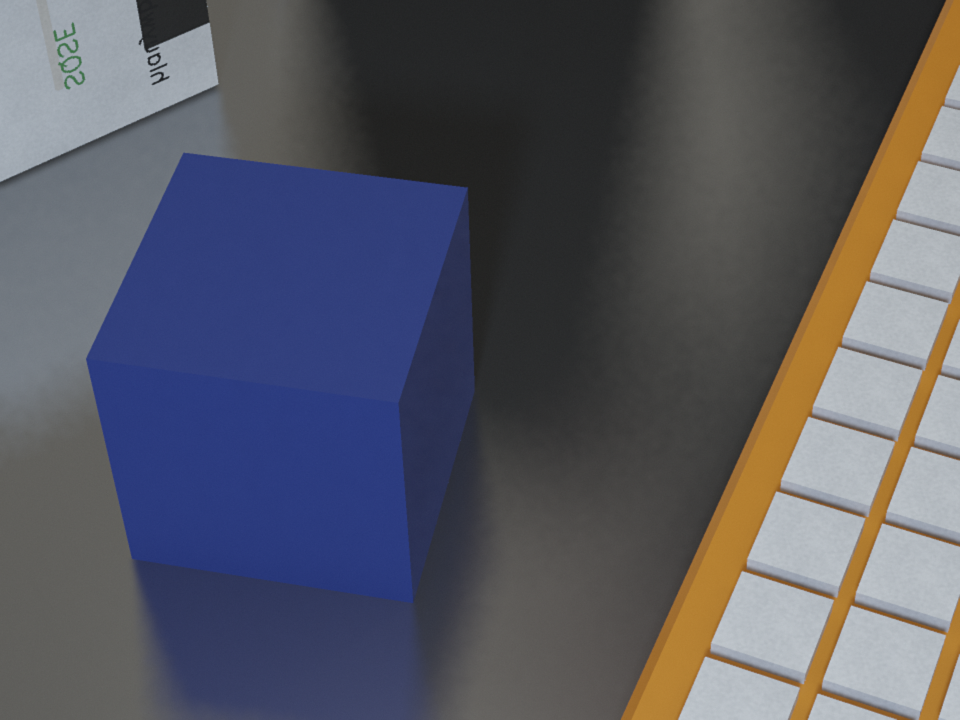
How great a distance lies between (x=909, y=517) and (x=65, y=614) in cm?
14.9

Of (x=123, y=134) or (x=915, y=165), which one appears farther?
(x=123, y=134)

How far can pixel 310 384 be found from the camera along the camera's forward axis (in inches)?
13.05

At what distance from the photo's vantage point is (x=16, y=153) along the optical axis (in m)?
0.444

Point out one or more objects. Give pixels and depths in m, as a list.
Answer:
- block (290, 374): 0.333 m

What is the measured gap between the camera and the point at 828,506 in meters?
0.361

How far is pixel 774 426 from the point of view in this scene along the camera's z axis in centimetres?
37.5

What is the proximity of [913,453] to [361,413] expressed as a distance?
10.2 cm

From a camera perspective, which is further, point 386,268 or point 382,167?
point 382,167

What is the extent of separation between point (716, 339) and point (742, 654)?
0.090 m

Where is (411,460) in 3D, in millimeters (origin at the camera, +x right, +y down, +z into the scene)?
(-12, 17, 346)

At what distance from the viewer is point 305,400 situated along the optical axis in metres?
0.332

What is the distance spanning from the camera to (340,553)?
1.181 ft

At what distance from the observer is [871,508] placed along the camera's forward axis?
1.184 feet

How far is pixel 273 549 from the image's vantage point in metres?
0.363

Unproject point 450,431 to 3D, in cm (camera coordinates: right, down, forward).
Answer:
(-0.5, 1.3, 38.0)

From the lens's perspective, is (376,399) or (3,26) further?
(3,26)

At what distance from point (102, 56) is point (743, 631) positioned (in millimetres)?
196
